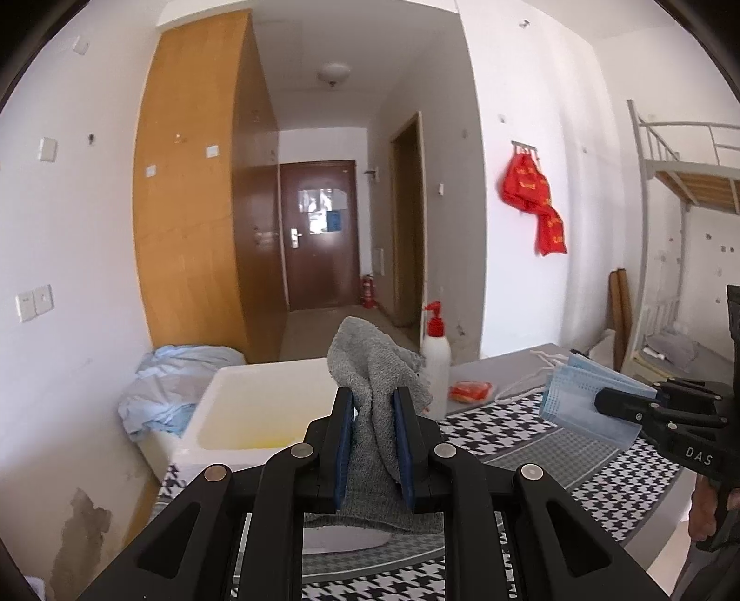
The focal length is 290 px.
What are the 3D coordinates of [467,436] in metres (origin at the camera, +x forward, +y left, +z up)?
(0.391, -0.153, -0.209)

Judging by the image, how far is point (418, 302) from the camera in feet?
9.02

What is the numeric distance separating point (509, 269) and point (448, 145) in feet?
2.88

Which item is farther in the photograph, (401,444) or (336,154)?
(336,154)

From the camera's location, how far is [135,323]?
3.508 ft

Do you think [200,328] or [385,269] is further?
[385,269]

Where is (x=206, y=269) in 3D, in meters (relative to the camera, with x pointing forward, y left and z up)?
(1.210, 0.783, 0.162)

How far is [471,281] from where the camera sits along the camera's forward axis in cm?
157.5

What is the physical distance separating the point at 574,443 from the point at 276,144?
375.2cm

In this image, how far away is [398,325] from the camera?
301.8 centimetres

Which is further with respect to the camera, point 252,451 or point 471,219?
point 471,219

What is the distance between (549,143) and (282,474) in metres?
2.00

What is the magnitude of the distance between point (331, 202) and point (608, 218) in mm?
3180

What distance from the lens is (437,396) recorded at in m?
0.43

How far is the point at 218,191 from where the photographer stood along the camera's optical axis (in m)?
1.14

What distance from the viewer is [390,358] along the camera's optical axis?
12.6 centimetres

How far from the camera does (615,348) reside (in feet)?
5.51

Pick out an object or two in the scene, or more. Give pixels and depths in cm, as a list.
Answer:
- foam box (258, 402): 31.2 cm
- blue masks (583, 393): 15.2 cm
- grey sock (370, 364): 12.5 cm
